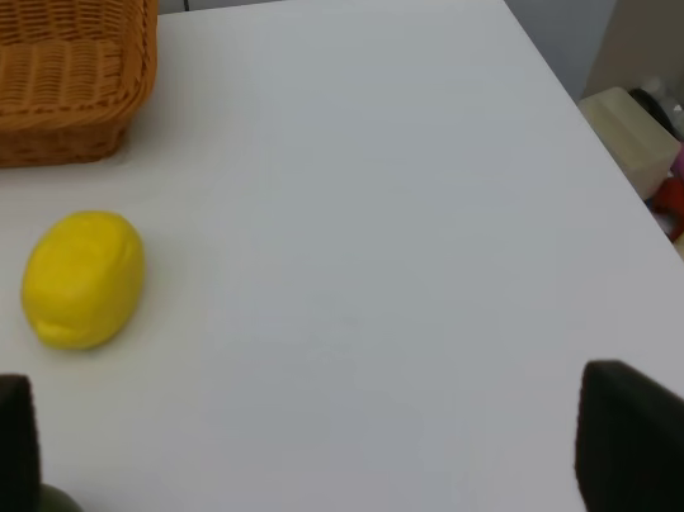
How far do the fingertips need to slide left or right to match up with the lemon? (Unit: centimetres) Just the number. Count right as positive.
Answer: -10.6
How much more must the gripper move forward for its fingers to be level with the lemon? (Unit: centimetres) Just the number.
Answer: 25.9
